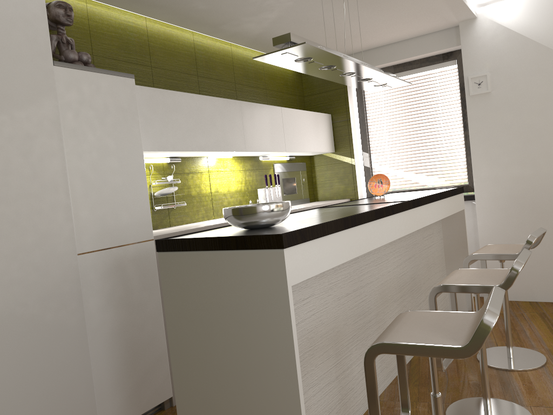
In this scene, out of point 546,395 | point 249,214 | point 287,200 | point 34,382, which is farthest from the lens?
point 287,200

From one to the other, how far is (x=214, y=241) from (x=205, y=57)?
109 inches

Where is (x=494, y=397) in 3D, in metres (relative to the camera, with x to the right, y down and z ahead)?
(1.22, 1.07, 2.68)

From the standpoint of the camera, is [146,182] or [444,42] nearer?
[146,182]

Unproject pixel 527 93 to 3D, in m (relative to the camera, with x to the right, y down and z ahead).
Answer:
(2.25, -1.02, 4.28)

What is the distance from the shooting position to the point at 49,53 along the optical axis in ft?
8.13

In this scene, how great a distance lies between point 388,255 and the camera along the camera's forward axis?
3.13 metres

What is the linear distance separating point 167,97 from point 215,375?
2061 millimetres

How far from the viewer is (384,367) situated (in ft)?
9.71

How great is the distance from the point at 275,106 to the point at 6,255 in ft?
9.29

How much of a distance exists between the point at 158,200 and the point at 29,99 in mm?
1404

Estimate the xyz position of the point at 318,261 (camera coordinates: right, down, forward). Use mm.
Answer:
(169, 219, 1928)

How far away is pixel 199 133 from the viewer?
358 centimetres

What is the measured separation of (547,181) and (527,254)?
230 cm

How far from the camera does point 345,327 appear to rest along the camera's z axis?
255cm

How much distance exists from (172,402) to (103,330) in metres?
0.74

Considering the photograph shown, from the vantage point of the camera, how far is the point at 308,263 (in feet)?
6.10

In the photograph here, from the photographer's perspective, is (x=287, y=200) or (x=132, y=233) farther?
(x=287, y=200)

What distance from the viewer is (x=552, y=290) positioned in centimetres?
433

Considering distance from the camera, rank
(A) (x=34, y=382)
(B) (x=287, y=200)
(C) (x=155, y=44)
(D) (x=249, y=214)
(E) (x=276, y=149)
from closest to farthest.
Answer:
(D) (x=249, y=214) → (A) (x=34, y=382) → (C) (x=155, y=44) → (E) (x=276, y=149) → (B) (x=287, y=200)

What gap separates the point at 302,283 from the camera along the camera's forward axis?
2211mm

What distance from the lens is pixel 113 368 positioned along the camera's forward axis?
8.75 ft

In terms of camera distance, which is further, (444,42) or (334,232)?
(444,42)
